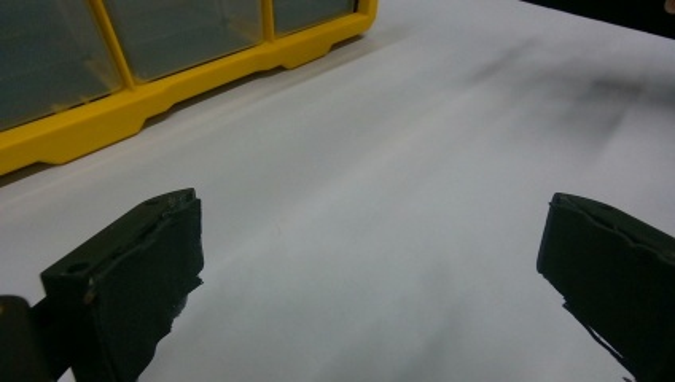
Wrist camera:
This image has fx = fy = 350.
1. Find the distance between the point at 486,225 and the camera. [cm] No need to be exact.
20
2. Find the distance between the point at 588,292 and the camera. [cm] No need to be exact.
7
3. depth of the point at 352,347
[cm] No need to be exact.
14
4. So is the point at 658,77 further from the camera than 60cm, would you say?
No
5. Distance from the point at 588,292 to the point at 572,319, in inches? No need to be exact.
5
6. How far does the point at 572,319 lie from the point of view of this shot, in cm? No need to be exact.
16
